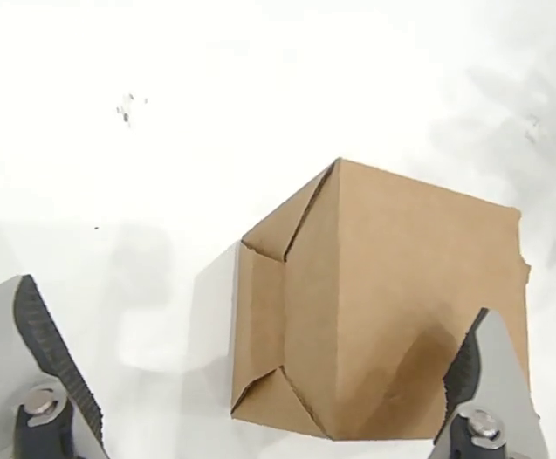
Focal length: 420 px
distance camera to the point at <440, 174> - 26 centimetres
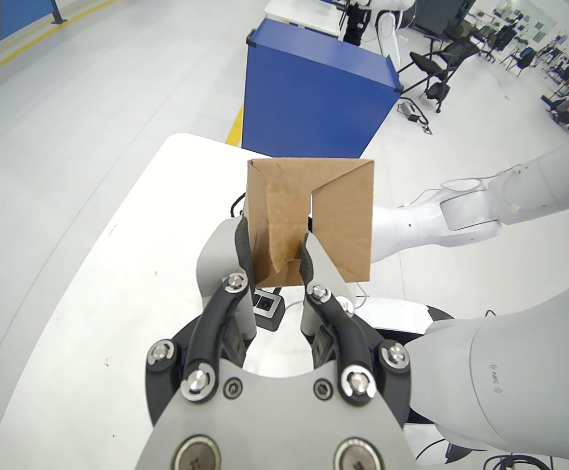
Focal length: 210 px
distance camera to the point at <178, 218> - 51 centimetres
